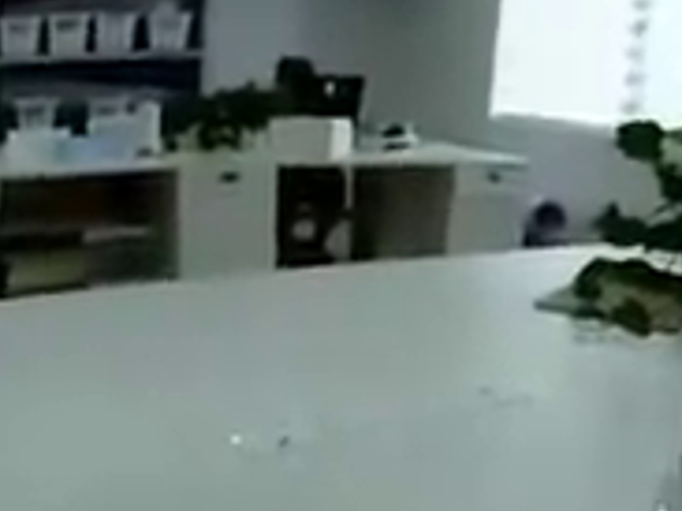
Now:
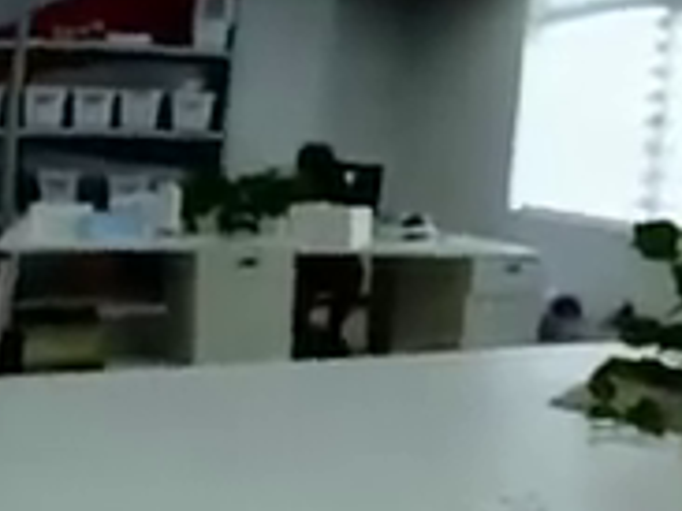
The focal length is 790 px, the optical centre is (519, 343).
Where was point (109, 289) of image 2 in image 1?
[95, 215]
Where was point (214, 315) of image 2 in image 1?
[196, 230]
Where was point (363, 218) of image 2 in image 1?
[343, 130]
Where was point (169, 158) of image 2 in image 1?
[148, 78]
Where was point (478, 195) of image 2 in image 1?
[460, 103]
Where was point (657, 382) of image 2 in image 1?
[643, 283]
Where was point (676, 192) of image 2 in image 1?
[660, 95]
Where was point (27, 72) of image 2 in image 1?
[1, 3]
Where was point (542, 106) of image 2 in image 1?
[523, 13]
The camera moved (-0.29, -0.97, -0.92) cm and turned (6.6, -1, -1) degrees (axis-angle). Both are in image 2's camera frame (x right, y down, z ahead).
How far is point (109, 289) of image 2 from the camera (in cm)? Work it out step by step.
Match in image 1: (95, 215)
Lens distortion: too large to triangulate
Depth: about 460.5 cm
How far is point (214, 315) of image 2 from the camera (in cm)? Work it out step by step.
Match in image 1: (196, 230)
Lens distortion: too large to triangulate
Depth: about 310.5 cm
